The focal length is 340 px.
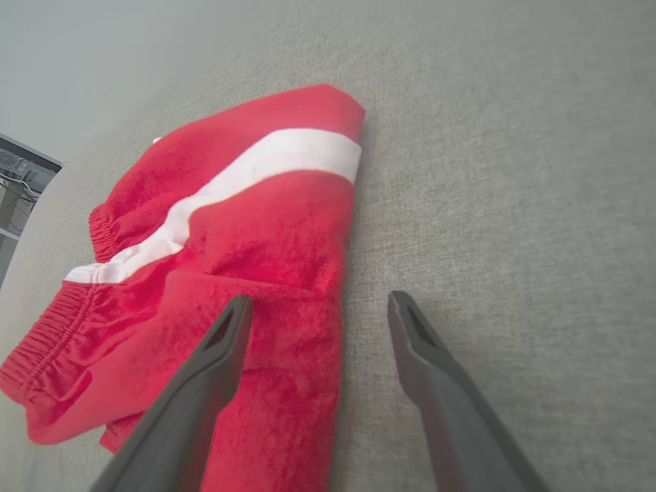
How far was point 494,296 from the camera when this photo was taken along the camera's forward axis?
10.2 centimetres

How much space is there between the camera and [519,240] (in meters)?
0.104

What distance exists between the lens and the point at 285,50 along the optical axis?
0.227m

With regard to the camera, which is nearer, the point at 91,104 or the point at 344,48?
the point at 344,48

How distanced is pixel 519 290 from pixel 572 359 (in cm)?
2.1

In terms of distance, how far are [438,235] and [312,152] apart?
5.4 cm

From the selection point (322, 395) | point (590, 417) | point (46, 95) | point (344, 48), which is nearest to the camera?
point (590, 417)

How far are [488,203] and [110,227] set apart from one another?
180 mm

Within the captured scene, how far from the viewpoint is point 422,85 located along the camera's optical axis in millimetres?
147

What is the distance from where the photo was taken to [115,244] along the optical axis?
0.564 feet

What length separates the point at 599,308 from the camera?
0.088m

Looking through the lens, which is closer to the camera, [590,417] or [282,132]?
[590,417]

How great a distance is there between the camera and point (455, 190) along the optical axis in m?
0.120

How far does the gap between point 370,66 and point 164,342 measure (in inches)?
6.28

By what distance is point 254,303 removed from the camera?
0.113m

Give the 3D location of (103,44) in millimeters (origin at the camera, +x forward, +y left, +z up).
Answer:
(561, 396, 356)

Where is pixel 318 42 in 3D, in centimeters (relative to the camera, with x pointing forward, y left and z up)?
(20.6, 0.6, 12.7)

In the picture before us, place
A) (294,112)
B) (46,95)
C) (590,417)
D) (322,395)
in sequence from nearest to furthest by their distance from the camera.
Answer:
(590,417) < (322,395) < (294,112) < (46,95)

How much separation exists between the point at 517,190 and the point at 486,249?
0.072 feet

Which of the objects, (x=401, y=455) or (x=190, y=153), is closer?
(x=401, y=455)

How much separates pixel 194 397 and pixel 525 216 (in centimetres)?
10.4

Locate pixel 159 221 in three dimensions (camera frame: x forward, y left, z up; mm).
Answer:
(168, 86, 13)

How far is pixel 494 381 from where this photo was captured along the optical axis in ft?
0.313
